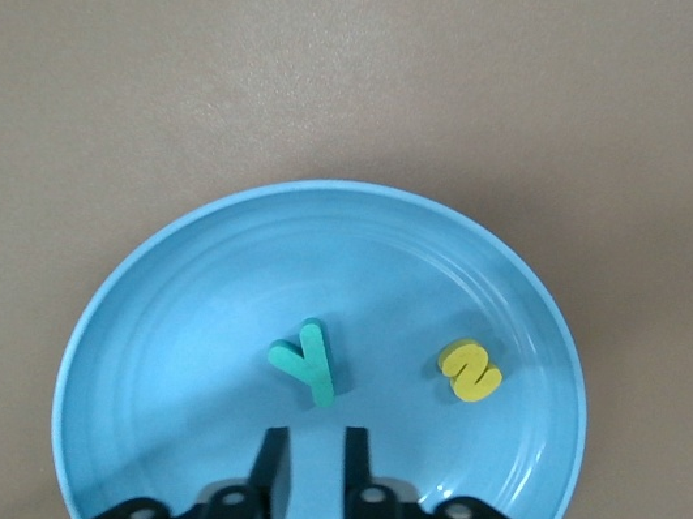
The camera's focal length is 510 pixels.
pixel of the blue plate ... (161,326)
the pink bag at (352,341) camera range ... Not in frame.
the point at (306,95) camera distance ... 187 millimetres.
camera range to the point at (379,251) ... 189 millimetres.
